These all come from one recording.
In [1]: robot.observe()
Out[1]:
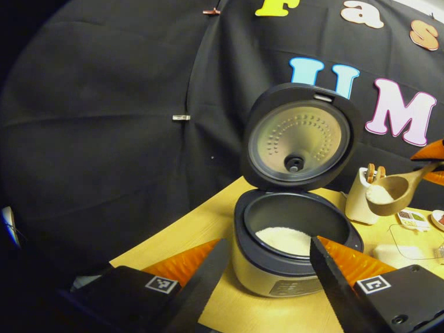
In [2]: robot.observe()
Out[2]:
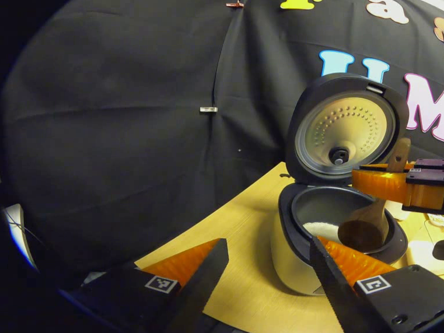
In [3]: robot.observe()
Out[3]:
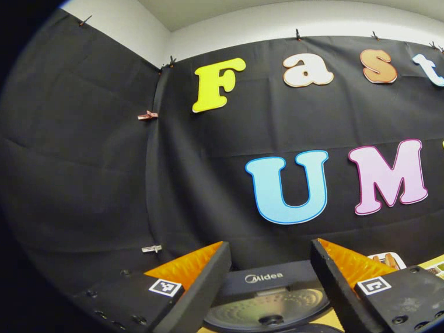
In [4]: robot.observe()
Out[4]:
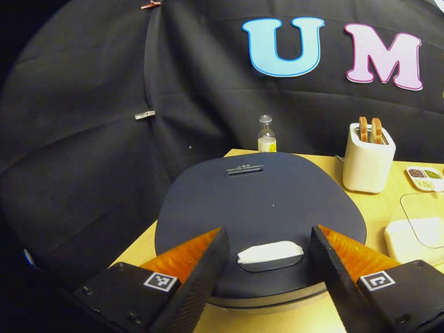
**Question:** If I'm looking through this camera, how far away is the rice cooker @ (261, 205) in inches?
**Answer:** 7.9 in.

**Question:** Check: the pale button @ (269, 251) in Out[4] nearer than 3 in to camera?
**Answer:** No.

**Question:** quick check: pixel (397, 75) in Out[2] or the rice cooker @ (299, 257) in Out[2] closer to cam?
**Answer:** The rice cooker @ (299, 257) in Out[2].

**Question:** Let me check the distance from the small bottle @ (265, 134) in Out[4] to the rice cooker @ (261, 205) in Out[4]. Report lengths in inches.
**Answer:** 16.3 in.

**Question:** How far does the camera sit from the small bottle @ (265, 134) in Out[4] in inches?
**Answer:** 22.4 in.

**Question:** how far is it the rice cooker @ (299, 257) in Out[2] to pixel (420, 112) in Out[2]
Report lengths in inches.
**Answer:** 34.3 in.

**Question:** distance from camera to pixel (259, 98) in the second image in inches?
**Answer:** 34.0 in.

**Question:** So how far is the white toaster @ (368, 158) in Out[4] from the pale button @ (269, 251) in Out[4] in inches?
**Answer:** 15.3 in.

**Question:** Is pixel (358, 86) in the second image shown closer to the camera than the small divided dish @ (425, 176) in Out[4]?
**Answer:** Yes.

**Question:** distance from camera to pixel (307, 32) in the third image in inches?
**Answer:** 27.8 in.

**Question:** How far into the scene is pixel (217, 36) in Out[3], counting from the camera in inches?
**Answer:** 39.5 in.

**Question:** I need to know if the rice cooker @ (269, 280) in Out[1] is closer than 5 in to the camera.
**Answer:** No.

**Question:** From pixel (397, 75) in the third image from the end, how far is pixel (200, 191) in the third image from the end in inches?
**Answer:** 47.9 in.

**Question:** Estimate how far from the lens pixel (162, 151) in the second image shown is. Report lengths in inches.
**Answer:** 31.4 in.

